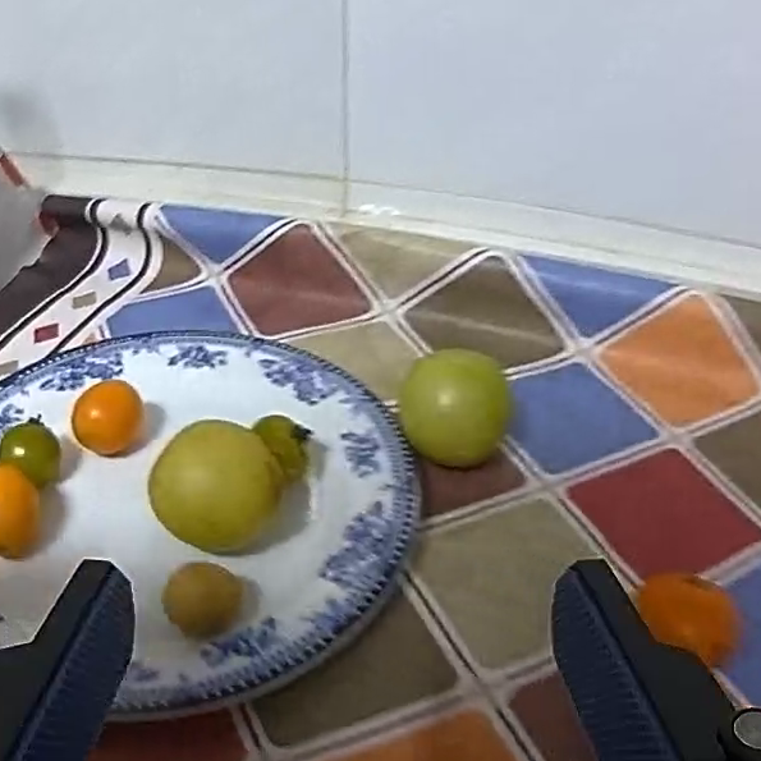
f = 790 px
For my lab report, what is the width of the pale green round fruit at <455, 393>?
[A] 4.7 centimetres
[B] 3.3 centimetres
[A] 4.7 centimetres
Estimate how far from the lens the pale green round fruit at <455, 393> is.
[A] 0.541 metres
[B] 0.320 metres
[B] 0.320 metres
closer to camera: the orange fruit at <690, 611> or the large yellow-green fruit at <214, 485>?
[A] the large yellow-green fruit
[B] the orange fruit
[B] the orange fruit
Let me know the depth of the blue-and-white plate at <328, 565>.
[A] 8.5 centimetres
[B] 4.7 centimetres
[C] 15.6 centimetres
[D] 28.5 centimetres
[D] 28.5 centimetres
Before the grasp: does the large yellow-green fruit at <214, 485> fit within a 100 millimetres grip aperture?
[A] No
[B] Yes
[B] Yes
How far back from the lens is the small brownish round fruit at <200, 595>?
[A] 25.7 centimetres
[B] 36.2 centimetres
[A] 25.7 centimetres
